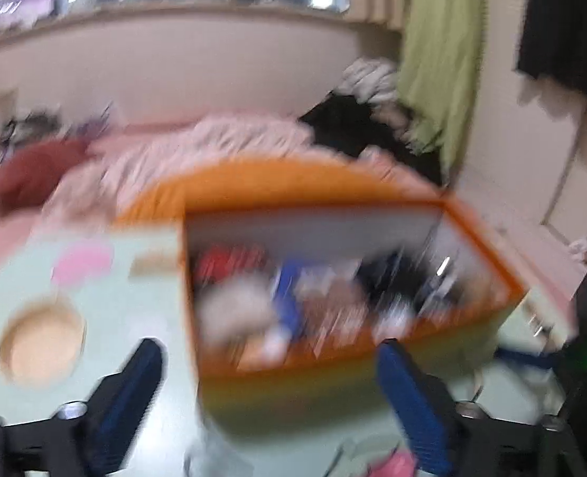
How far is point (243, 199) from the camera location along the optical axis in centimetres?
25.3

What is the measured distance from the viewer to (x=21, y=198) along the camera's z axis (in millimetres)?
672

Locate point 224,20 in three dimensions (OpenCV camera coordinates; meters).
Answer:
(-0.277, -0.953, 1.160)

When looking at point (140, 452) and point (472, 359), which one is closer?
point (140, 452)

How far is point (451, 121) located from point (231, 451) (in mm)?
1259

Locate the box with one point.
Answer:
(323, 284)

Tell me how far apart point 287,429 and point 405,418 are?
0.122 meters

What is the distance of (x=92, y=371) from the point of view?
7.32 inches

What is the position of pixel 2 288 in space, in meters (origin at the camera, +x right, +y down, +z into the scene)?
(-0.290, 0.045, 0.226)

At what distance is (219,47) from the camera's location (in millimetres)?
1219

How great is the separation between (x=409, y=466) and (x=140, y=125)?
1.497 m

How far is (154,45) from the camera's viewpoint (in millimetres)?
1122

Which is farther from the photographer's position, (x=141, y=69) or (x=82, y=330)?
(x=141, y=69)

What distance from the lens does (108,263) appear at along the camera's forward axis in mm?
279

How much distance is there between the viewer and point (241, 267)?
0.254 meters

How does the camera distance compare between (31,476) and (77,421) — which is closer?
(77,421)

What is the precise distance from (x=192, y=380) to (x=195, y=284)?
7.0 cm

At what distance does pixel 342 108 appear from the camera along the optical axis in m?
1.337
